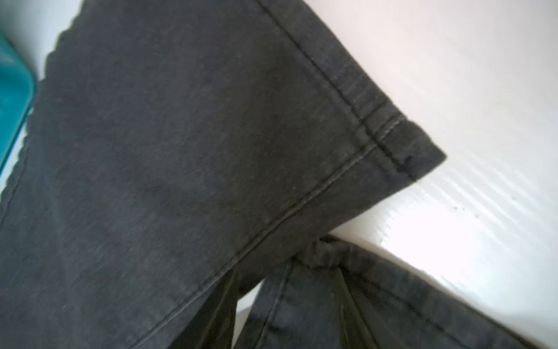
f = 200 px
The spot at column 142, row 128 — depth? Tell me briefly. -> 11.9 centimeters.
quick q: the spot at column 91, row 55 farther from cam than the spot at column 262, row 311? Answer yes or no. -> yes
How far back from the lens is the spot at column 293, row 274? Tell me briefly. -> Roughly 10.2 centimeters.
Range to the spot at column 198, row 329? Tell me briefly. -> I'd estimate 6.0 centimeters.
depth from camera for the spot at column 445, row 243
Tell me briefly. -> Maybe 8.8 centimeters.
